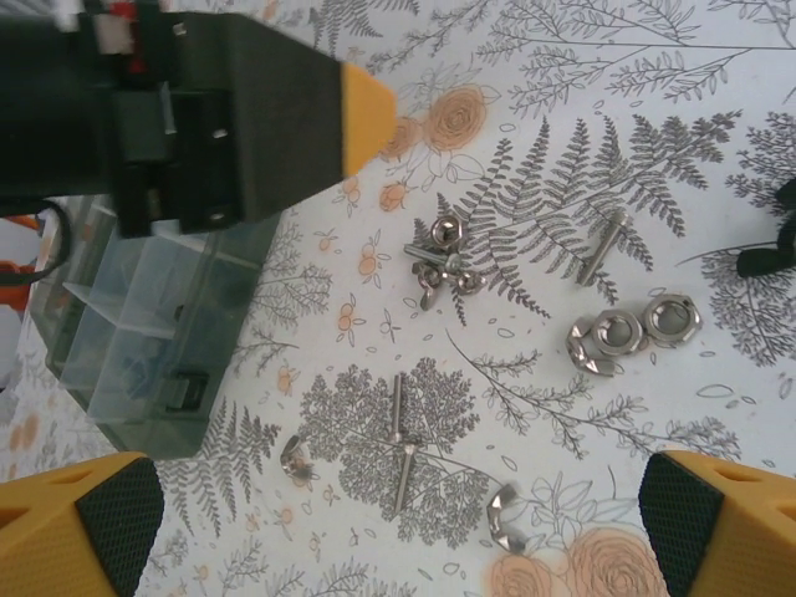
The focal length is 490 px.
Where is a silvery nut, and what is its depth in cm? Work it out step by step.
Pixel: (664, 301)
Opposite edges: (672, 294), (672, 342)
Span in the image = 342 - 294 = 48 px
Physical span ~ 1.9 cm
Distance from the camera = focal length * physical span / span in the image = 490 * 1.9 / 48 = 19.4 cm
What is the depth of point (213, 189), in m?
0.154
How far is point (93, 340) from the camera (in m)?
0.393
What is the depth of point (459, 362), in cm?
24.6
